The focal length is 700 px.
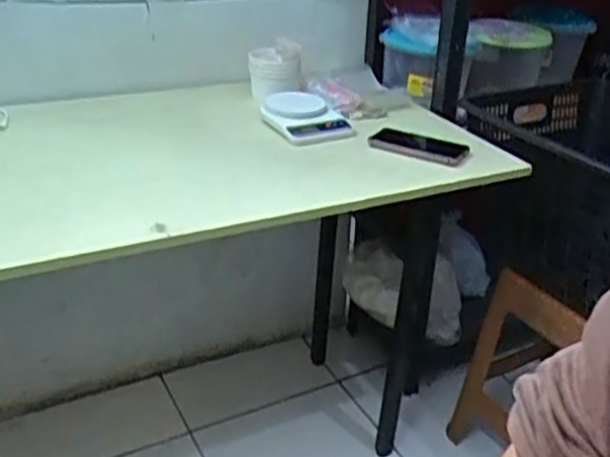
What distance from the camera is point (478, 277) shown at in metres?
2.170

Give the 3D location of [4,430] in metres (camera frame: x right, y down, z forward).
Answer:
(-0.782, 0.526, 1.841)

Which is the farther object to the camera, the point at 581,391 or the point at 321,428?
the point at 321,428

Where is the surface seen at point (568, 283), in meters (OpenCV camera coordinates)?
(0.632, 0.132, 1.659)

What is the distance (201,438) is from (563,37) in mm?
1363

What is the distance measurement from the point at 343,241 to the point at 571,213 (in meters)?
0.577

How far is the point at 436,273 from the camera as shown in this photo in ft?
6.179

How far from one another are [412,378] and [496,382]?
0.231 metres

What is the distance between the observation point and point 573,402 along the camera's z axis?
33.5 centimetres

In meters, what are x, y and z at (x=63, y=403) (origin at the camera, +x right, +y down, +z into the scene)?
(-0.655, 0.476, 1.911)

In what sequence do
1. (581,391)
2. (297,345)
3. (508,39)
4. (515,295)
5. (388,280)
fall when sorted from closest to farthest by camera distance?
(581,391) → (515,295) → (508,39) → (388,280) → (297,345)

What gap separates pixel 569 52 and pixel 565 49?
14mm

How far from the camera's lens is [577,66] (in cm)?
178.1

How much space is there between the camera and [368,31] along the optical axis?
1.667m

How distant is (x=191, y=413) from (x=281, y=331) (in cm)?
43.0

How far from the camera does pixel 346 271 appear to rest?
1947 mm

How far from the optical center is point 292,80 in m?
1.521

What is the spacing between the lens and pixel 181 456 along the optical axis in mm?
1632

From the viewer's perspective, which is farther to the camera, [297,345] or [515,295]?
[297,345]

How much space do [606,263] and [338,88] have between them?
0.775 m

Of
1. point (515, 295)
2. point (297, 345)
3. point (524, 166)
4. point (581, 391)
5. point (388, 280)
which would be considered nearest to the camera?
point (581, 391)

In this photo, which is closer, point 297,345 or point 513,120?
point 513,120

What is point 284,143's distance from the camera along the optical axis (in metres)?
1.283
